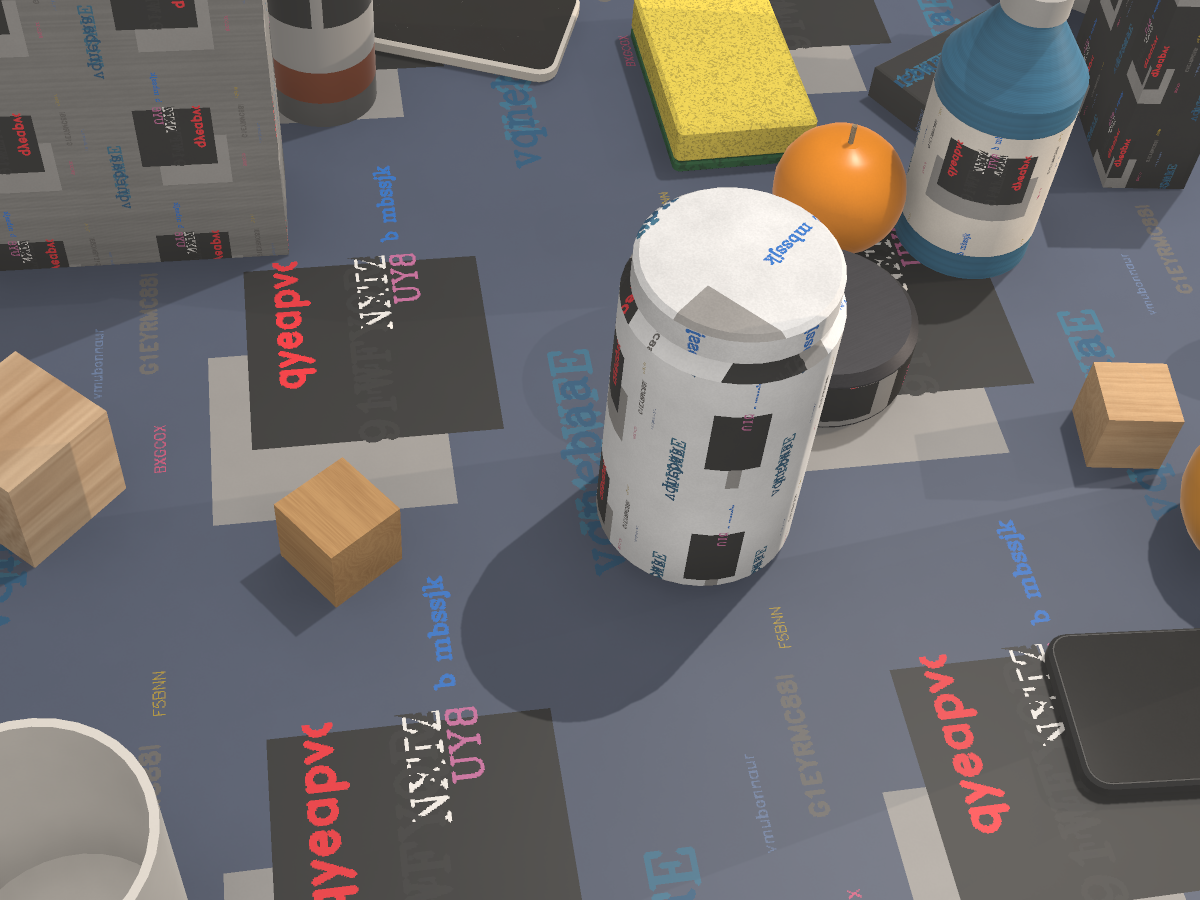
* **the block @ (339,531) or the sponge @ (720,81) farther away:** the sponge
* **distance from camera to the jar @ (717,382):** 57.8 cm
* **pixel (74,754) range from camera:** 53.2 cm
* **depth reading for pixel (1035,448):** 74.1 cm
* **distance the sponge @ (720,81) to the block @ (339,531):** 33.1 cm
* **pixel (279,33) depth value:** 79.9 cm
